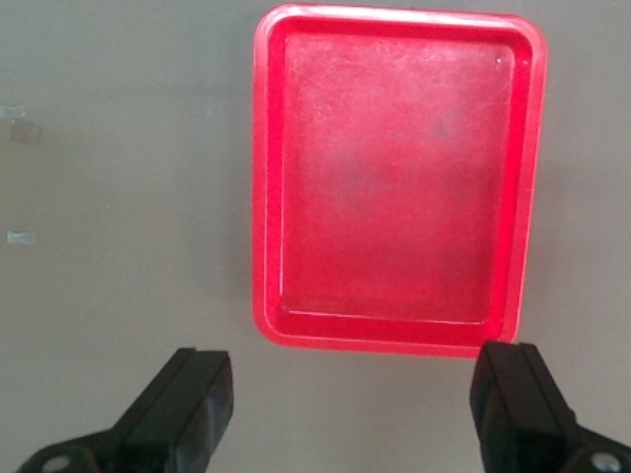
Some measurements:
Laterally, the red tray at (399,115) lies away from the gripper tips by 0.021 m right.
For pointing at the red tray, the required shift in the wrist image is up.
Depth-wise, along the approach, the red tray lies in front of the fingers by 0.385 m.
